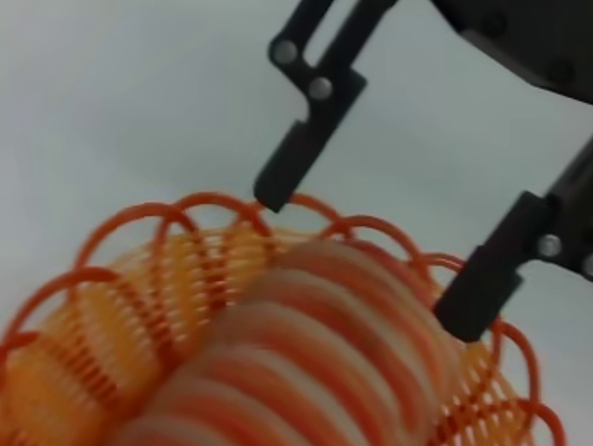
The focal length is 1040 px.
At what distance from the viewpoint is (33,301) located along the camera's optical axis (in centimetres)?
25.5

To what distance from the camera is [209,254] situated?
0.300 metres

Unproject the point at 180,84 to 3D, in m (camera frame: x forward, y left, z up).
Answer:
(0.432, 0.048, 0.058)

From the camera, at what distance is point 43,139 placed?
0.375 metres

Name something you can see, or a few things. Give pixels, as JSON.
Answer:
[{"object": "loaf", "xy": [261, 433]}]

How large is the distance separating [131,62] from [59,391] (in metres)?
0.207

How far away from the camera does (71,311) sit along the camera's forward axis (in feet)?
0.856

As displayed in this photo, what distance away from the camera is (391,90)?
48.7 cm

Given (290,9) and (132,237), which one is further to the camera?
(290,9)

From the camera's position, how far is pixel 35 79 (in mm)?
402

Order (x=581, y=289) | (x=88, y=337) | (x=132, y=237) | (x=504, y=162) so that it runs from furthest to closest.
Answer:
1. (x=504, y=162)
2. (x=581, y=289)
3. (x=132, y=237)
4. (x=88, y=337)

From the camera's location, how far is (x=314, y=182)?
40.9 centimetres

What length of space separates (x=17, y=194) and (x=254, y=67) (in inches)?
5.89

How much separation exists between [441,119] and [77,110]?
0.171 metres

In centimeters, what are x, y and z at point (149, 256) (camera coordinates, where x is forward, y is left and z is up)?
(28.7, 4.1, -0.9)

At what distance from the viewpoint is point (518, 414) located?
0.289m

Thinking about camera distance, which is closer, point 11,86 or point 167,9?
point 11,86

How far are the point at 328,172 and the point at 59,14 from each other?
137 millimetres
